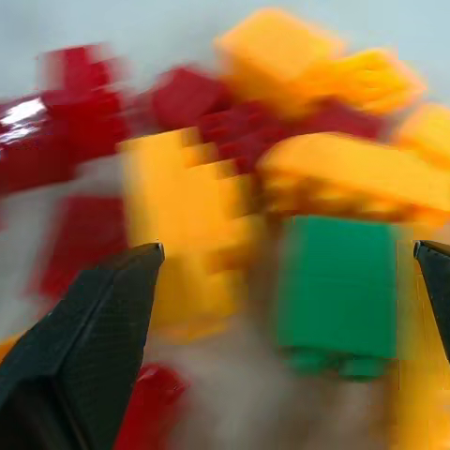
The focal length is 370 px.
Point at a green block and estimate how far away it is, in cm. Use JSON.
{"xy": [336, 314], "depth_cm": 10.1}
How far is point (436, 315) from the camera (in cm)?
9.0
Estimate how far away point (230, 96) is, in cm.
16.0
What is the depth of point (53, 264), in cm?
11.6
